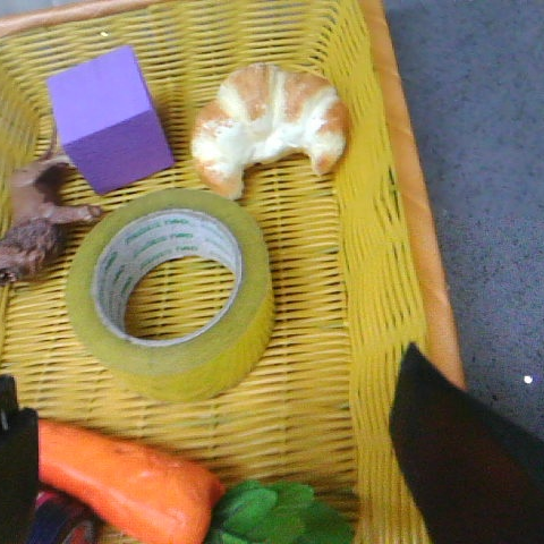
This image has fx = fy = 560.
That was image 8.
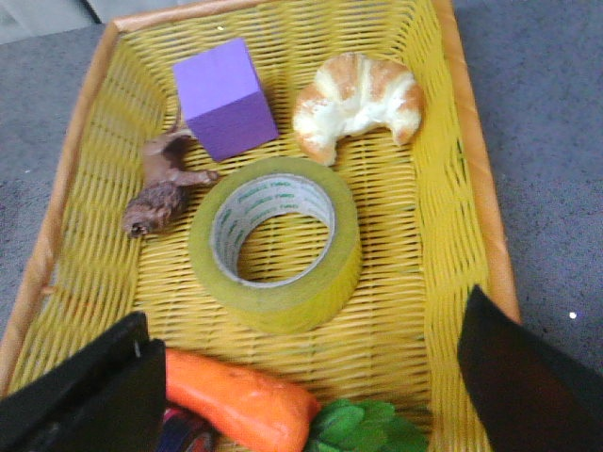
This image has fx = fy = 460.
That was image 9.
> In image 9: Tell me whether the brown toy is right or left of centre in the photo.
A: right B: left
B: left
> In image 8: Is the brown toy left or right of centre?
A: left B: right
A: left
